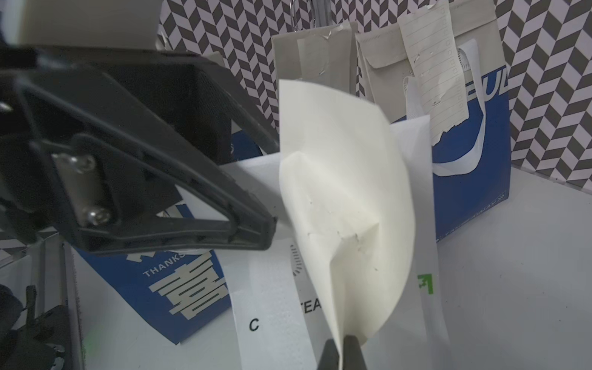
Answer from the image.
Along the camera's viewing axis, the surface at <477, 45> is 29.7 cm out.
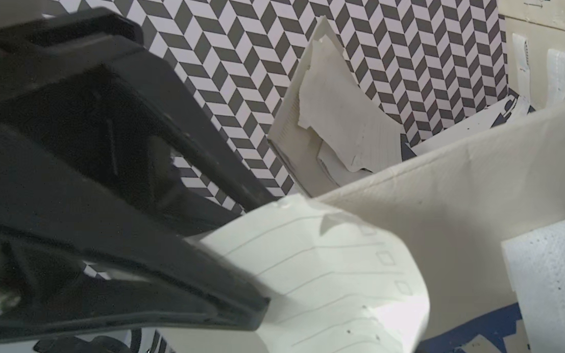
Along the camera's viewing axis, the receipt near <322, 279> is 10.2 cm out.
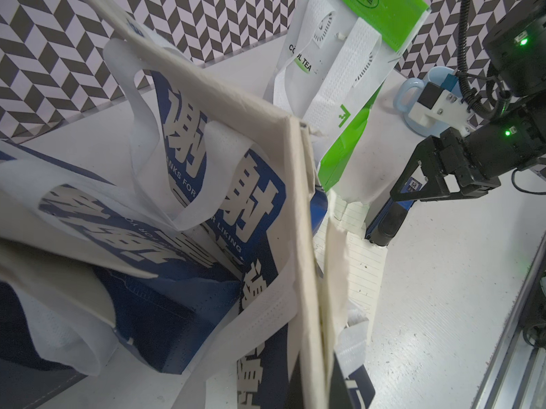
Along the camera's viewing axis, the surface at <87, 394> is 26.3 cm out.
